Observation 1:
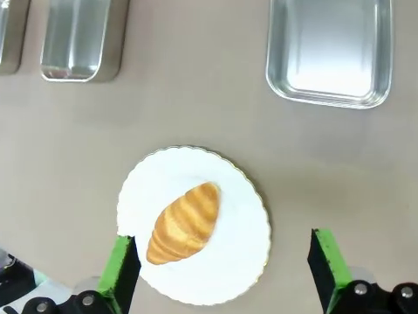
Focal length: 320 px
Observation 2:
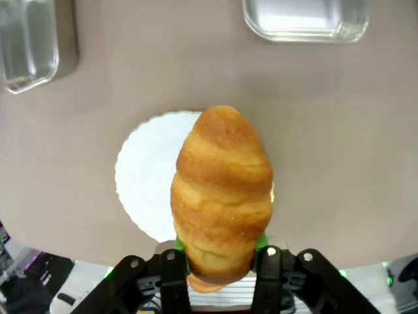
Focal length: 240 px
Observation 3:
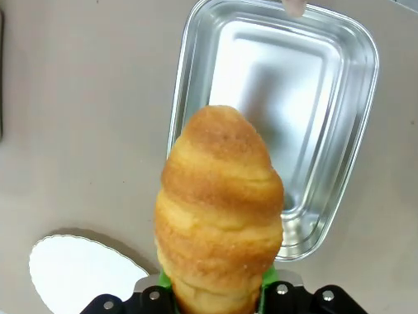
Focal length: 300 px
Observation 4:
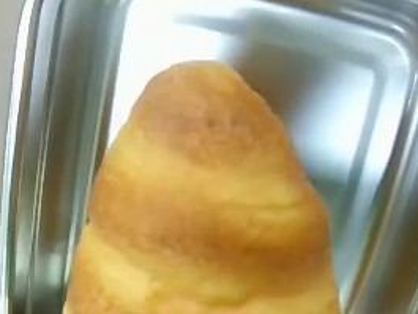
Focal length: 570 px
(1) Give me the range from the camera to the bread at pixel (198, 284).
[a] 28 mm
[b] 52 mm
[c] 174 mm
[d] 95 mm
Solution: [d] 95 mm
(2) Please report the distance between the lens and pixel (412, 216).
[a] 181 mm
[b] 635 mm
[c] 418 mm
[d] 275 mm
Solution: [a] 181 mm
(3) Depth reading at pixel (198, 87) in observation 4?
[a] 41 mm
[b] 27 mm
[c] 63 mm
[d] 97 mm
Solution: [d] 97 mm
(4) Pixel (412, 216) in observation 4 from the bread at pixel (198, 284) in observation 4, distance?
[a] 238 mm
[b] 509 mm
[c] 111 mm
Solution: [c] 111 mm
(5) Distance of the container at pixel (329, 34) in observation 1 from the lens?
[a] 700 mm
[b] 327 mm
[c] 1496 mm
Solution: [b] 327 mm
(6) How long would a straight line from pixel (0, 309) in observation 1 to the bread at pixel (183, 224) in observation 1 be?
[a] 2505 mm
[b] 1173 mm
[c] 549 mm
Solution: [c] 549 mm
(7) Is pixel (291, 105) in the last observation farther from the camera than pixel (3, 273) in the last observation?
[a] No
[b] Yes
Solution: [b] Yes
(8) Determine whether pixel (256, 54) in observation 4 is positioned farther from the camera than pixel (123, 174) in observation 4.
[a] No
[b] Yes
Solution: [b] Yes
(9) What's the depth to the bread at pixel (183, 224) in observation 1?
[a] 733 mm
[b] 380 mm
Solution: [b] 380 mm
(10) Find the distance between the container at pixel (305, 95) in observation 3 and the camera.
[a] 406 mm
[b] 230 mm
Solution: [b] 230 mm
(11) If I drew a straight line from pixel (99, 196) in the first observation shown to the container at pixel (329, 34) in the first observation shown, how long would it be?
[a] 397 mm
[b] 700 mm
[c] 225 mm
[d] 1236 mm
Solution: [a] 397 mm
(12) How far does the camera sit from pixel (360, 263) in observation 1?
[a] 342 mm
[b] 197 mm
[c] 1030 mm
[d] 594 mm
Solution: [a] 342 mm
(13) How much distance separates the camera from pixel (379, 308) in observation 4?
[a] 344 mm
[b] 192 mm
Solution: [b] 192 mm
